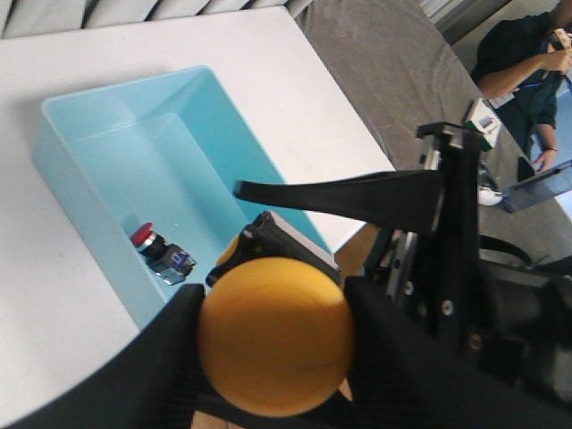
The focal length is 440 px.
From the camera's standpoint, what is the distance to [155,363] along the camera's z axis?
7.8cm

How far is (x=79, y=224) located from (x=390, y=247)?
0.420 meters

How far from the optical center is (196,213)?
612 mm

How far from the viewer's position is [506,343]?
0.156 meters

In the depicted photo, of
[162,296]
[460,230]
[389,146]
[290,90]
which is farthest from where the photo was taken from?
[389,146]

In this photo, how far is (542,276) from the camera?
0.592 ft

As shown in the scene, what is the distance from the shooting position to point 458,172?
17.0 centimetres

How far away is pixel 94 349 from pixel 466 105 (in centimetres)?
131.9

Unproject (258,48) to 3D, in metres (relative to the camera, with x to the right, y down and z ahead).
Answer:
(-0.054, -0.283, 0.853)

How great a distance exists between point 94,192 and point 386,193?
13.79 inches

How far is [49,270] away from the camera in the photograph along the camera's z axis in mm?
473

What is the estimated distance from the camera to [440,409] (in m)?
0.065

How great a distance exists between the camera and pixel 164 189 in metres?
0.594

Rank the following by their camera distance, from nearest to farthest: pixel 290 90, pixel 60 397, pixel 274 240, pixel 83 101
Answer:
pixel 60 397 < pixel 274 240 < pixel 83 101 < pixel 290 90

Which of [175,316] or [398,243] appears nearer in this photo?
[175,316]

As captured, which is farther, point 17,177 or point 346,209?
point 17,177

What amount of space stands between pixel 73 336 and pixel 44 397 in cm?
6.1

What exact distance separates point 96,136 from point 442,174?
1.635ft

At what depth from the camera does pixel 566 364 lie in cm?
16.1

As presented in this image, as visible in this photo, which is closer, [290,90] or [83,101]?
[83,101]

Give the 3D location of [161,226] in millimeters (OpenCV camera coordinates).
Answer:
(-162, 41, 570)

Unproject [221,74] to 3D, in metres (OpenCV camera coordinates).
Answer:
(-0.112, -0.207, 0.756)

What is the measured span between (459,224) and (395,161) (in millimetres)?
865
